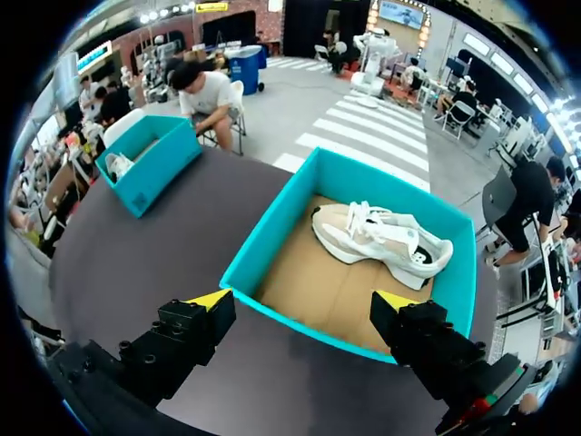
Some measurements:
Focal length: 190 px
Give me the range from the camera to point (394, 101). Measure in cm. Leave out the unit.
299.8
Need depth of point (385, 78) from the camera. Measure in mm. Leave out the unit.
3727
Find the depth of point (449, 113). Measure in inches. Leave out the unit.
103.3
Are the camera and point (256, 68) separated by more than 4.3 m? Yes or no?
no
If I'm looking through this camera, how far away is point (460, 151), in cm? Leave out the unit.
229.8
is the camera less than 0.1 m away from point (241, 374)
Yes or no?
no
